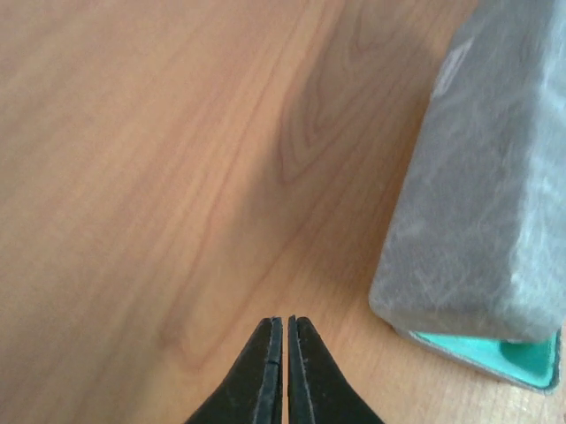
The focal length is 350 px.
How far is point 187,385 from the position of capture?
135 mm

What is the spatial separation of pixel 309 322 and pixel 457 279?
40mm

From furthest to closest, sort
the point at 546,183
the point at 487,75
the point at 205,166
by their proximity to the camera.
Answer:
the point at 205,166, the point at 487,75, the point at 546,183

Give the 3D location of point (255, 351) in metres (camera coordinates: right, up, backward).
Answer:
(-0.005, -0.029, -0.071)

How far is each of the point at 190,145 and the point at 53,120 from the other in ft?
0.226

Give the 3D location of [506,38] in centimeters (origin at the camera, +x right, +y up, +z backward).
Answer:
(7.8, 6.0, -11.8)

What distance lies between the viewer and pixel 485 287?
3.16 inches

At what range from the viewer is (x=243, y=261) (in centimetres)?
15.4

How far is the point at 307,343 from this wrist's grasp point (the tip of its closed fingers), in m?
0.022

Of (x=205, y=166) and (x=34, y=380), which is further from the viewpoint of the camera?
(x=205, y=166)

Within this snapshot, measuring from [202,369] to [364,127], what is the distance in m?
0.141

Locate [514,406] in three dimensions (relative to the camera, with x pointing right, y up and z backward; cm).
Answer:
(9.8, -8.1, -14.3)

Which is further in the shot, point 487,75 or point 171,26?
point 171,26

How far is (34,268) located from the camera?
0.145 metres

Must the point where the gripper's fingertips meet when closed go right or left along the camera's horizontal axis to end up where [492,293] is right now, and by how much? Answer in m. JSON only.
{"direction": "right", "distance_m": 0.047}

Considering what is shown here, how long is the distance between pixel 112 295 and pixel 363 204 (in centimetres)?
12.0

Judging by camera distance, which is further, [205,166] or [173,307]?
[205,166]

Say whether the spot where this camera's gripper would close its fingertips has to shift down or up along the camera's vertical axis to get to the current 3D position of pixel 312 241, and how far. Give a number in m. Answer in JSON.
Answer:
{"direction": "up", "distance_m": 0.022}

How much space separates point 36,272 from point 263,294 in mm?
96

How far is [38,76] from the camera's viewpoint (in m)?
0.178

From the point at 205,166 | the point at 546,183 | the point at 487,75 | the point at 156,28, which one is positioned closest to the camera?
the point at 546,183

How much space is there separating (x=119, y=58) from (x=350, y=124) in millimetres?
130

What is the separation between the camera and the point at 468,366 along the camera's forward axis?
0.481ft

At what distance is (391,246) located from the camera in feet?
0.400

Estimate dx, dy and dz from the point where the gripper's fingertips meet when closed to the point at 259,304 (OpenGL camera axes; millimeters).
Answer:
(-10, -4, -53)

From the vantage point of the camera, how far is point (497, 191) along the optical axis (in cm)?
9.0

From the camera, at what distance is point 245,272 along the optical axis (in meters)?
0.152
